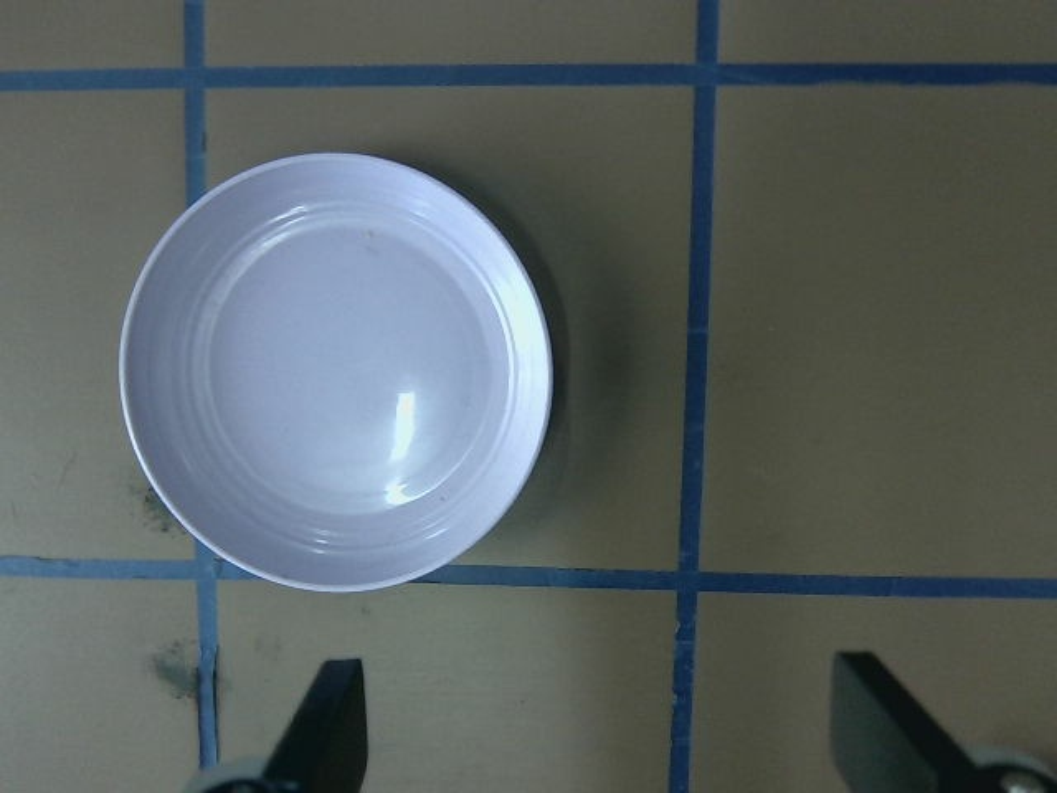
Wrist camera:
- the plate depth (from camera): 15 inches
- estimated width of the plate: 8 inches
